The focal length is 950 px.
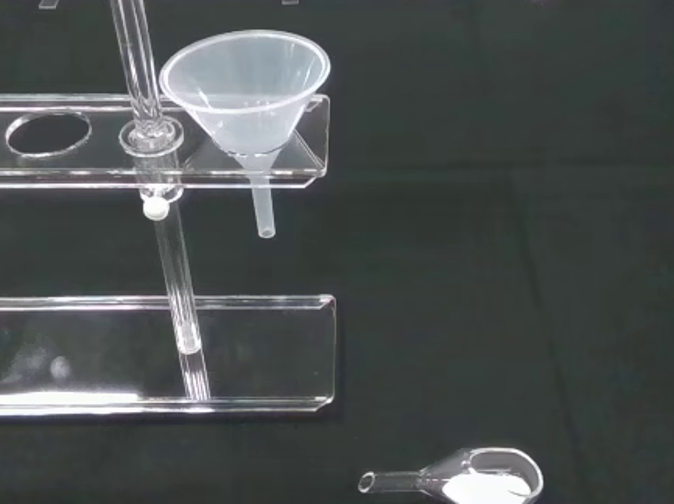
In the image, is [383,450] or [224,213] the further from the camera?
[224,213]

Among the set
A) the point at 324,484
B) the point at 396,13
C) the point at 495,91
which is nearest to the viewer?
the point at 324,484

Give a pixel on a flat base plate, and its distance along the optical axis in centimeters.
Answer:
(83, 353), 65.3 centimeters

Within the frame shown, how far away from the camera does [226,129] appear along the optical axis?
48.8cm

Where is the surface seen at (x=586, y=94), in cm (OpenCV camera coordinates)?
(23.2, -14.7, 87.8)

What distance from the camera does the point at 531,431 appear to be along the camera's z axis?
60.1cm

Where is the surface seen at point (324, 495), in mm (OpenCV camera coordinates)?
(-7, 144, 570)

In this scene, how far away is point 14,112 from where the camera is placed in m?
0.54

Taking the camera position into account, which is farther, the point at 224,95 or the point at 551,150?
the point at 551,150

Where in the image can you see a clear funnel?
[248,91]

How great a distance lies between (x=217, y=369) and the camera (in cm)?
64.1

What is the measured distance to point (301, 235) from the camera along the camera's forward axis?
0.74m

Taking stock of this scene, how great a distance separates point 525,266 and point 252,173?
0.28 meters

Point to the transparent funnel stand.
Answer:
(38, 129)

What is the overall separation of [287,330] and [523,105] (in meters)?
0.35

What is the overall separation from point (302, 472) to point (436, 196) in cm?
27.9

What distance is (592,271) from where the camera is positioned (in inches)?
27.77

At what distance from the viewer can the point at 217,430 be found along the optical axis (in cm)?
60.5

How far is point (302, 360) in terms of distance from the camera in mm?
645

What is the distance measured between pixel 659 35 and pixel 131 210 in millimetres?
559
